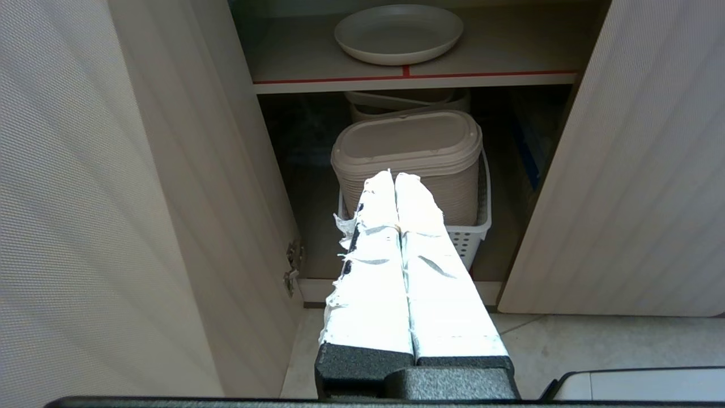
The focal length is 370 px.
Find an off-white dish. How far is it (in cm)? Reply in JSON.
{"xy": [399, 34], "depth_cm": 59.9}
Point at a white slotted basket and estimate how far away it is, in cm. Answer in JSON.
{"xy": [467, 236], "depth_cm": 61.6}
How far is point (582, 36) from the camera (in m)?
0.554
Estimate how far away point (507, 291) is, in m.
0.673
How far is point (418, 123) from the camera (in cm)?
60.1
